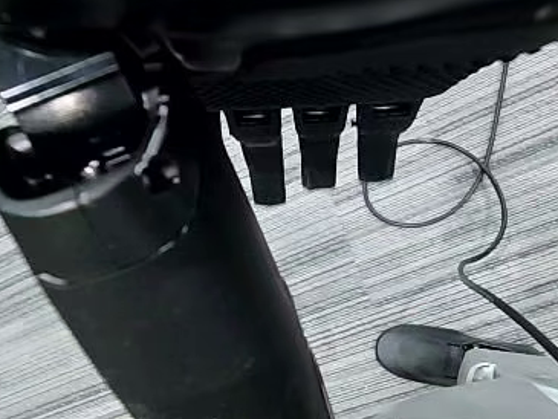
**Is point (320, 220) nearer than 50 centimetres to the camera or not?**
No.

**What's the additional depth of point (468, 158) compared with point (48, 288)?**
57.1 centimetres.

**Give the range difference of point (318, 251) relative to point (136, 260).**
60.8 centimetres.

